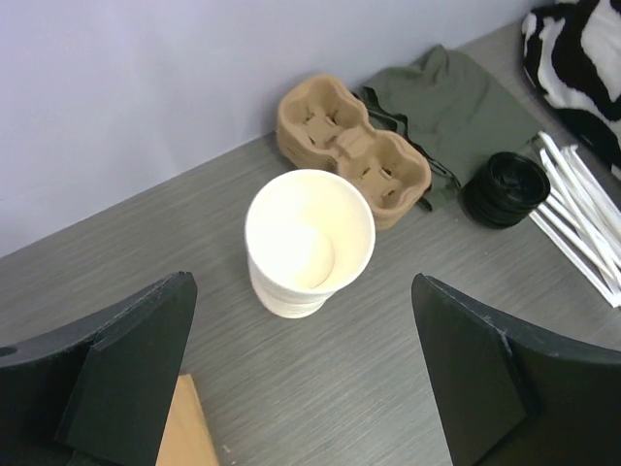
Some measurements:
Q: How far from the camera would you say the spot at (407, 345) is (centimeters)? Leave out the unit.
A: 51.3
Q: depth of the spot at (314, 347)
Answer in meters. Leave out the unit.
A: 0.507
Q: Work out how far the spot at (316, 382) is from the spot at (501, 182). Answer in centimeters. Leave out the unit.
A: 37.2
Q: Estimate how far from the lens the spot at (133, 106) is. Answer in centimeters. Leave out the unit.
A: 41.9
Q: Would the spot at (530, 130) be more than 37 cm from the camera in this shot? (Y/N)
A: Y
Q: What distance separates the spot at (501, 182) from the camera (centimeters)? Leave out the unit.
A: 52.9
